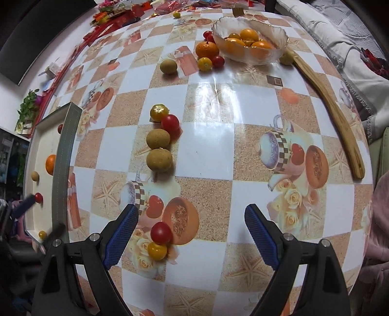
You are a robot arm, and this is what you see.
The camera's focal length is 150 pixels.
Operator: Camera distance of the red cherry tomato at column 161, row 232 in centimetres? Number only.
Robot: 13.8
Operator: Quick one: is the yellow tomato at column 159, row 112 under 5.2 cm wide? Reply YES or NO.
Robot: YES.
